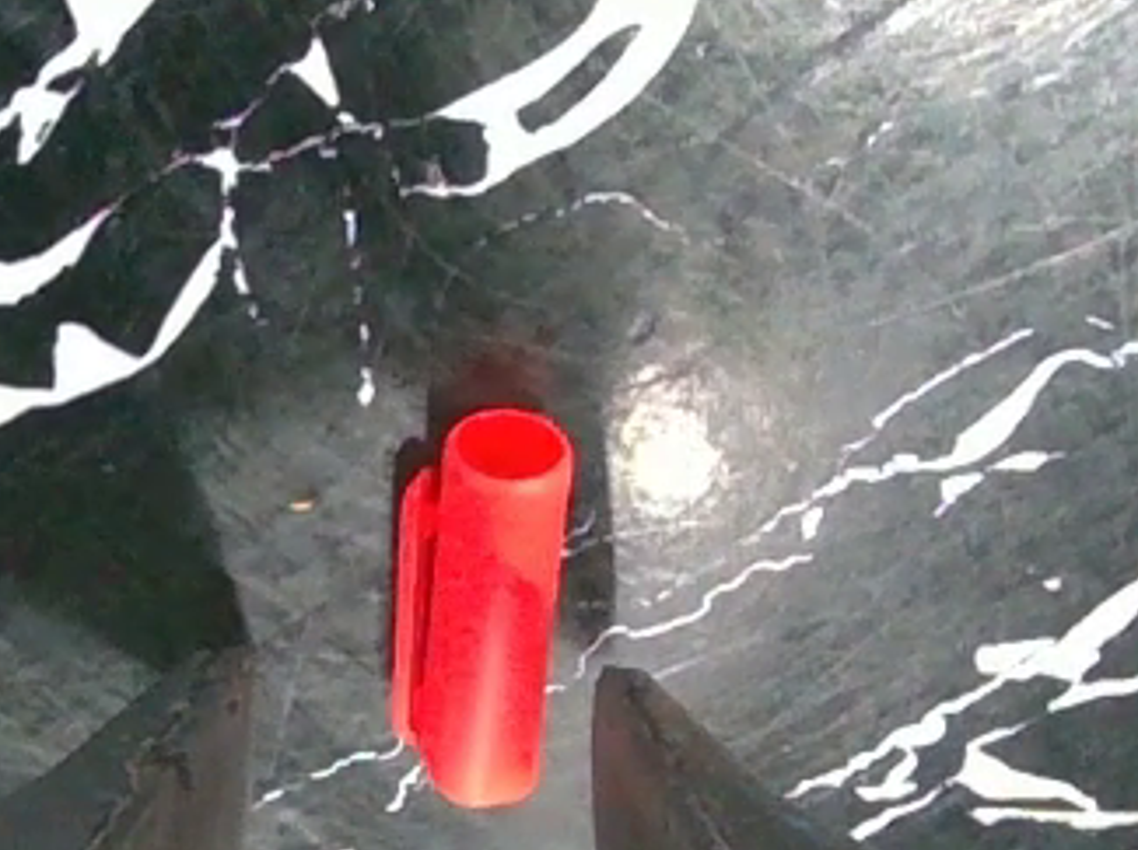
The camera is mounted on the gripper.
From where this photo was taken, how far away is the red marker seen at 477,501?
I'd estimate 12.7 centimetres.
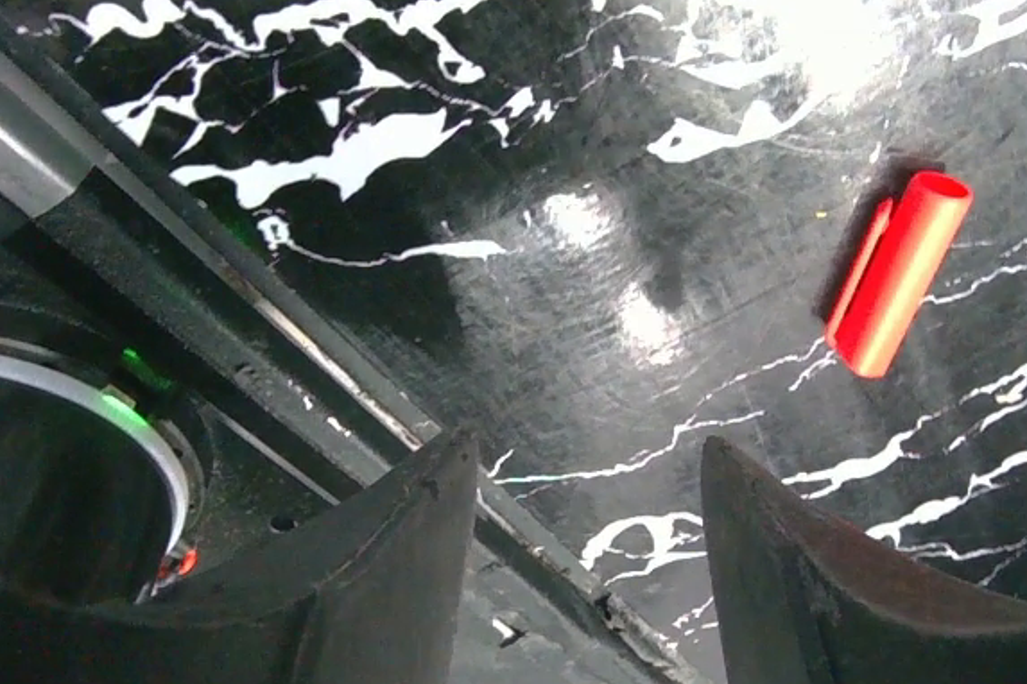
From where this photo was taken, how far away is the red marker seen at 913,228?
I'd estimate 13.9 centimetres.
